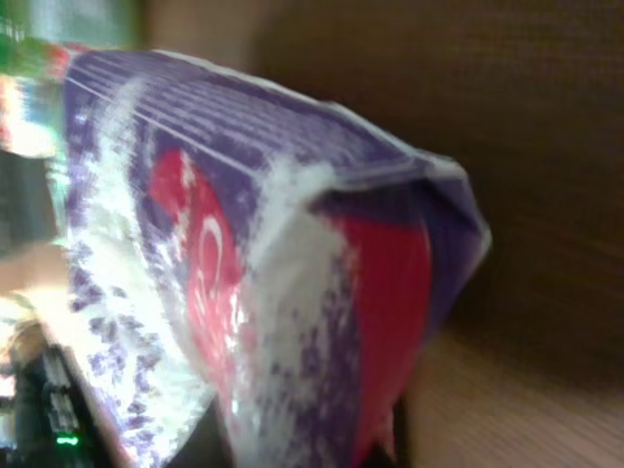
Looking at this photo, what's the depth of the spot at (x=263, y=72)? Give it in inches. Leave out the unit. 5.6
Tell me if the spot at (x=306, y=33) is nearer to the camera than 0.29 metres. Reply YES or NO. YES
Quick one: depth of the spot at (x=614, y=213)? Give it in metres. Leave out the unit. 0.077
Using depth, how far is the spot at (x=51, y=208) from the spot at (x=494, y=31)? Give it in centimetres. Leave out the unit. 59.5
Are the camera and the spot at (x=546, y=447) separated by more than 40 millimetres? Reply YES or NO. YES
